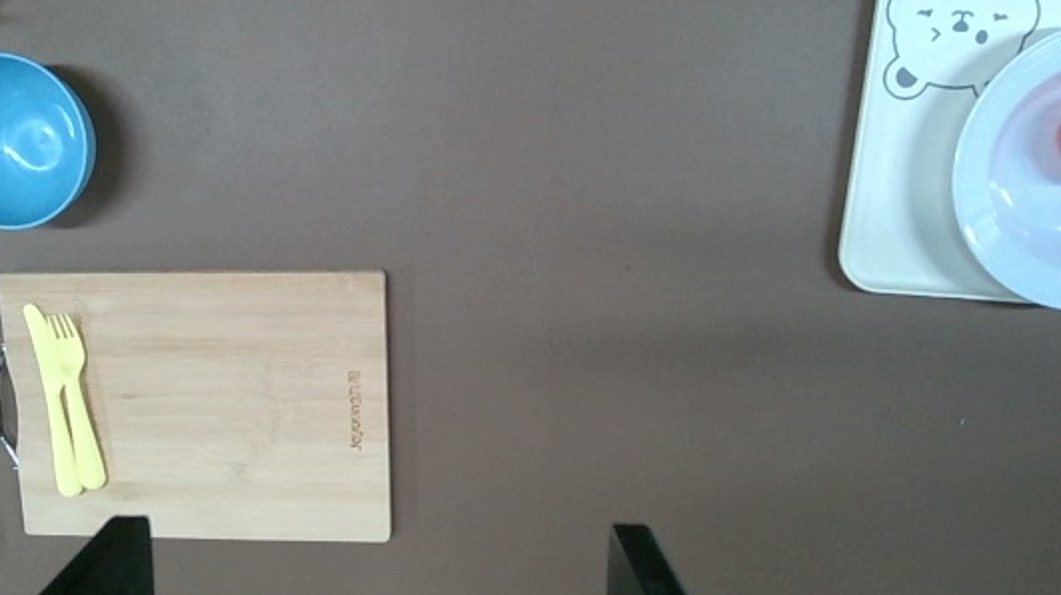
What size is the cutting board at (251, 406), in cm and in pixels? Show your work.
Real size ≈ 32.3 cm
Edges: (19, 408), (387, 406)
Size in the image = sqrt((387 - 19)^2 + (408 - 406)^2) = 368 px
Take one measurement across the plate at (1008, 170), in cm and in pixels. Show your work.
Real size ≈ 17.7 cm
Edges: (1007, 64), (1007, 288)
Size in the image = 288 - 64 = 224 px
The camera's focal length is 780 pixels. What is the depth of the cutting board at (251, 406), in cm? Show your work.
Depth = focal length * real size / size in the image = 780 * 32.3 / 368 = 68.5 cm
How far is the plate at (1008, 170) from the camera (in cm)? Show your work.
Depth = focal length * real size / size in the image = 780 * 17.7 / 224 = 61.6 cm
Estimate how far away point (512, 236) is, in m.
0.641
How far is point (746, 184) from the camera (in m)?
0.626
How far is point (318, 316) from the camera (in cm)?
64.5
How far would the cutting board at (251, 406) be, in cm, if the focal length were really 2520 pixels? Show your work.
Depth = focal length * real size / size in the image = 2520 * 32.3 / 368 = 221.2 cm
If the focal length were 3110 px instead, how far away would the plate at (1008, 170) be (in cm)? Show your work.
Depth = focal length * real size / size in the image = 3110 * 17.7 / 224 = 245.7 cm
